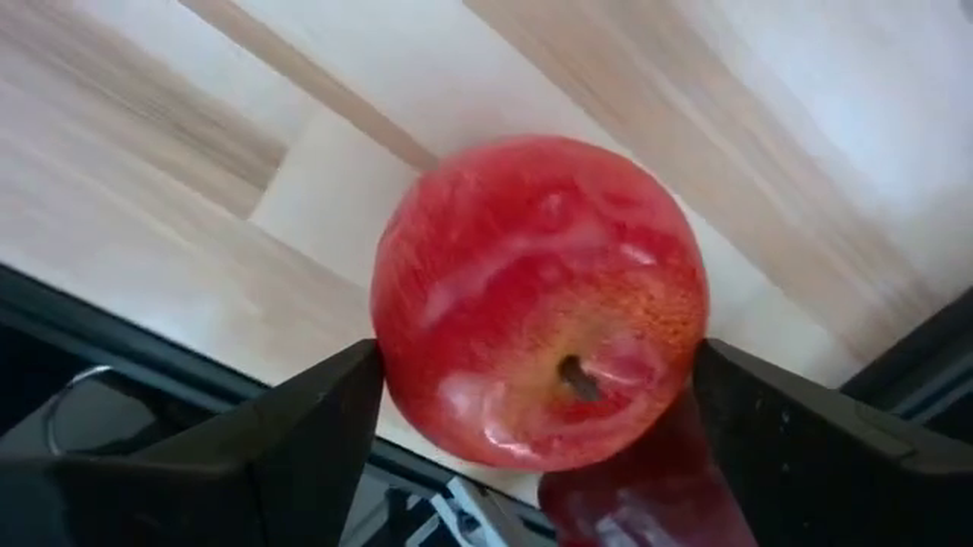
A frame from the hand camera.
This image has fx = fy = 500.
<question>In 3D, how far are the fingertips from the red apple near (x=541, y=304), in centimetres?</question>
<answer>2.4 cm.</answer>
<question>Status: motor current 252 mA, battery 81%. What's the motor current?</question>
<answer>The motor current is 252 mA.</answer>
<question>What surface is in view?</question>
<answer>It's a pale wooden surface with visible grain and strips of different tones.</answer>
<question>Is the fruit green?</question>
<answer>No, it's mostly red.</answer>
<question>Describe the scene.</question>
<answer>A shiny red apple with a yellowish patch around its stem is between two dark gripper fingers. Behind it is a light wooden surface with dark edges. A dark red object is partly visible below the apple, and there is some metallic hardware near the bottom.</answer>
